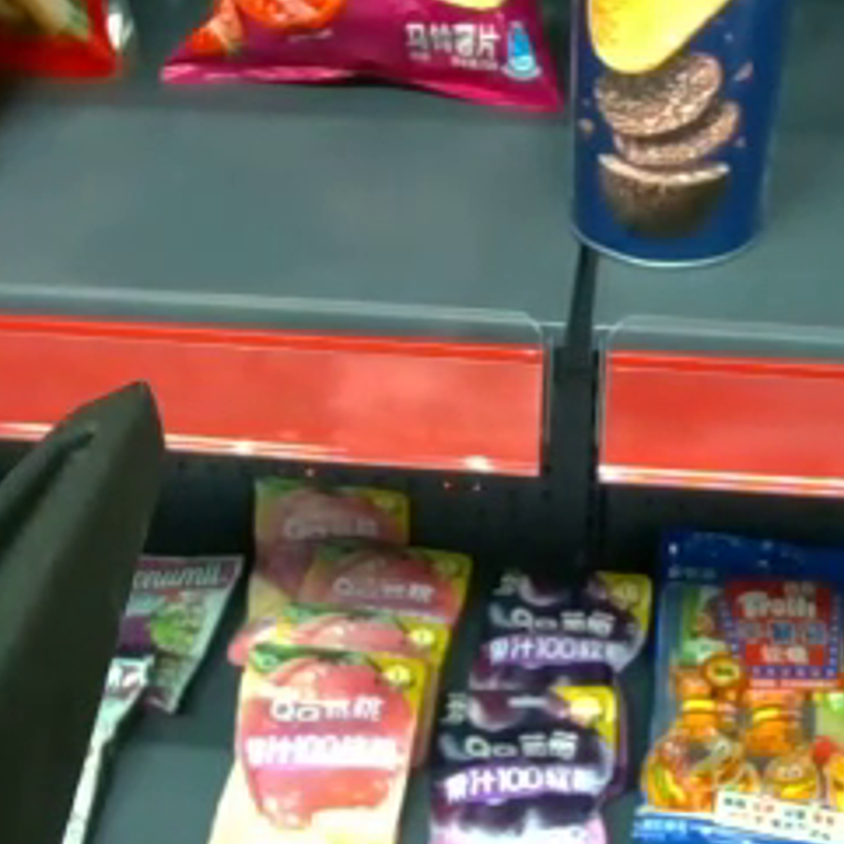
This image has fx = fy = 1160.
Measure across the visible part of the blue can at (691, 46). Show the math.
True span ≈ 6.2 cm
Edge pixels: (576, 43), (783, 50)
Span in pixels = √((783 - 576)² + (50 - 43)²) = 207 px
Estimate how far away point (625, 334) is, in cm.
34.8
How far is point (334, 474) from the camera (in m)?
0.82
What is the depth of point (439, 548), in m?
0.81
